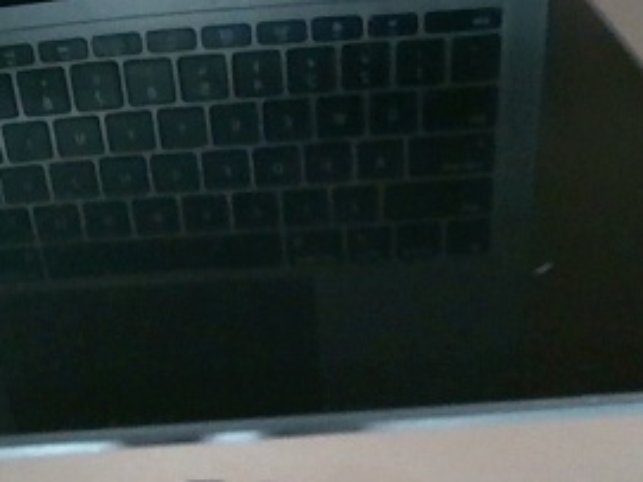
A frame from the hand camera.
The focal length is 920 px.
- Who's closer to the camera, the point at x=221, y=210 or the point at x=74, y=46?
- the point at x=221, y=210
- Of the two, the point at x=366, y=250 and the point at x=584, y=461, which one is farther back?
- the point at x=584, y=461
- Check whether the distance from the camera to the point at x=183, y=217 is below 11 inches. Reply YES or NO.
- YES
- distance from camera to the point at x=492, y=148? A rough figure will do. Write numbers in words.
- eight inches
